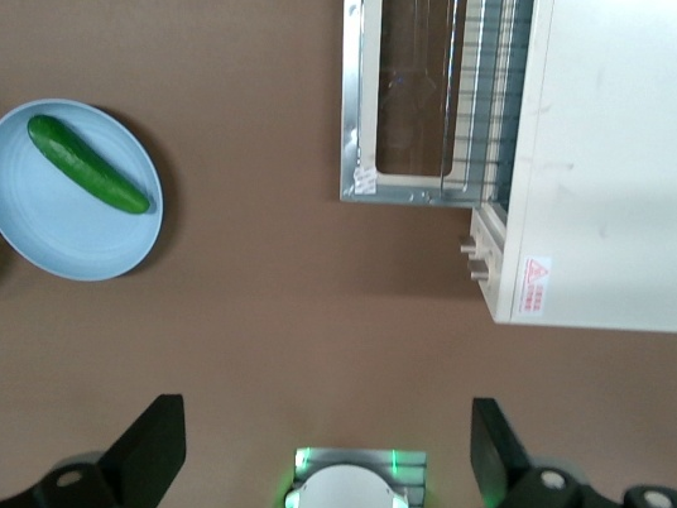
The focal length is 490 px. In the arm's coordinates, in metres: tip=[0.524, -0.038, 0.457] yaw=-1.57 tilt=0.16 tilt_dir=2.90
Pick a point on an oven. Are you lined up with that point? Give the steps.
Oven: pixel (628, 129)
Spot straight below the gripper: (374, 173)
Gap right in the picture ~ 0.200 m
Gap up in the picture ~ 0.062 m
Picture right, in the arm's axes = (cos(yaw), sin(yaw)) = (cos(-1.57), sin(-1.57)) = (0.001, -1.000)
Picture up, in the arm's axes = (-sin(yaw), cos(yaw)) = (1.000, 0.001)
Move = gap right * picture right + gap up * picture up = 0.200 * (0.001, -1.000) + 0.062 * (1.000, 0.001) = (0.062, -0.200) m
Target = tip + move = (0.524, -0.038) + (0.062, -0.200) = (0.586, -0.238) m
Distance to move = sqrt(0.062**2 + (-0.200)**2) = 0.209 m
Lined up (within 0.02 m)? 0.209 >= 0.02, so no
